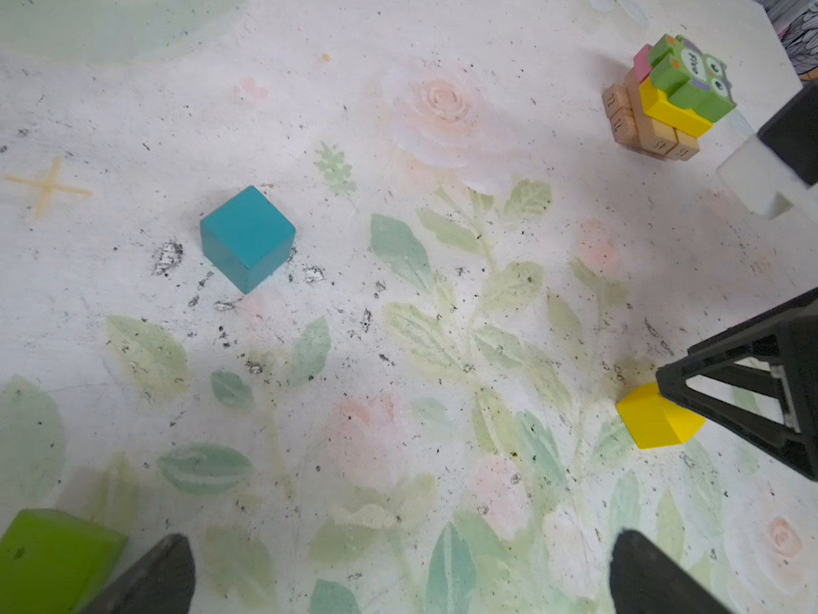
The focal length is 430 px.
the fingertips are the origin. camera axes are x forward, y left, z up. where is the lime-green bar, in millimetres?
(37, 117, -31)
